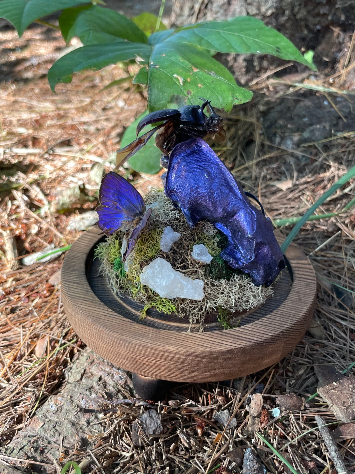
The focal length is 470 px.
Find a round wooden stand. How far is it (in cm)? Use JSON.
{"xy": [171, 334], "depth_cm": 30.8}
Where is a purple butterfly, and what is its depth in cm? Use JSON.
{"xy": [121, 210], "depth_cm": 33.6}
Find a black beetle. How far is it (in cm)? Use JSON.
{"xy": [174, 129], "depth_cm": 32.7}
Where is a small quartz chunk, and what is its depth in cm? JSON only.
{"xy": [170, 281], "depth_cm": 31.6}
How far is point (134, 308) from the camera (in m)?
0.335
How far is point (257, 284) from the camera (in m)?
0.338
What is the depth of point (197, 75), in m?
0.375
